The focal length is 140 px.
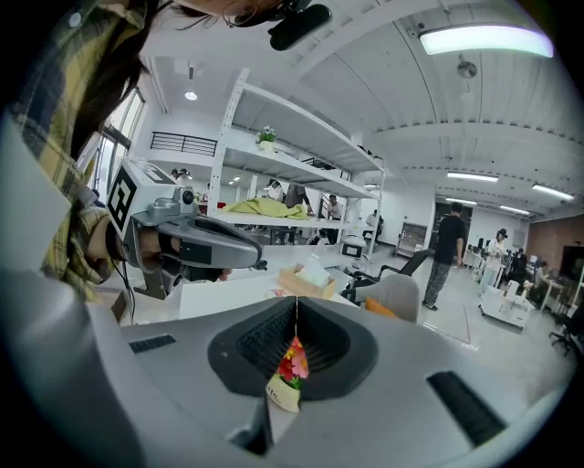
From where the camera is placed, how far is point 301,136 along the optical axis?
1.275 meters

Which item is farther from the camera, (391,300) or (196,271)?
(391,300)

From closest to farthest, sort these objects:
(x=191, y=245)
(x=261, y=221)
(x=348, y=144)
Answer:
(x=191, y=245), (x=261, y=221), (x=348, y=144)

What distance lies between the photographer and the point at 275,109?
0.859 meters

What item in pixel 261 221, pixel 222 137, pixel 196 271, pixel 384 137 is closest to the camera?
pixel 196 271

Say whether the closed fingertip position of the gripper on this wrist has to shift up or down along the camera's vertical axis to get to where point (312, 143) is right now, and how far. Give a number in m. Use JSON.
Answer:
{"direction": "up", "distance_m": 1.036}

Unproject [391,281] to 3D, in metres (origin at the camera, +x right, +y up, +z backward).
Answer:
(0.672, -0.352, -0.807)

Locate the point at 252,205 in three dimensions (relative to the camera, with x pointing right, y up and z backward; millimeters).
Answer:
(-340, 208, -1081)

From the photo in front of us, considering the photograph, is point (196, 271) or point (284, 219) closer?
point (196, 271)

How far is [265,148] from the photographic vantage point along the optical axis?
797 millimetres

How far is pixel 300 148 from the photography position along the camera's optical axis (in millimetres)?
1572

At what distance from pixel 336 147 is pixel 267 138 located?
3.020 ft

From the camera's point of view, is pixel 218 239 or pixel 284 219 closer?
pixel 218 239

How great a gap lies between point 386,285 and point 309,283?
2.229 feet

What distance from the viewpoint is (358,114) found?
185.6 cm

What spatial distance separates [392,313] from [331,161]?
1.915 metres

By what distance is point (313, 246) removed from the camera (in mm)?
1912

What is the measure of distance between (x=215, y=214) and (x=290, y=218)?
519mm

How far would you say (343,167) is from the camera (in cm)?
202.2

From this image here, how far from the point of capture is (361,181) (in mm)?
2154

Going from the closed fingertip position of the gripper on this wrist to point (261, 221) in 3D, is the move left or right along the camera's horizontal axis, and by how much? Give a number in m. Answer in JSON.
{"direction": "left", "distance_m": 0.211}

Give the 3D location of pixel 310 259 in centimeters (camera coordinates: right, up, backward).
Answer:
(7.5, -13.0, -62.6)

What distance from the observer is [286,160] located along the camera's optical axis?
888mm

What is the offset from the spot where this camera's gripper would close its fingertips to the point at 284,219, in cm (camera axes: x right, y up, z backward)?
(-6.5, 13.2, -87.2)

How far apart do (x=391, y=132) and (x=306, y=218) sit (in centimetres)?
262.4

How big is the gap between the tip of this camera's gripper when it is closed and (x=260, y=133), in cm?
104.2

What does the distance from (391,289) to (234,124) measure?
194.3 cm
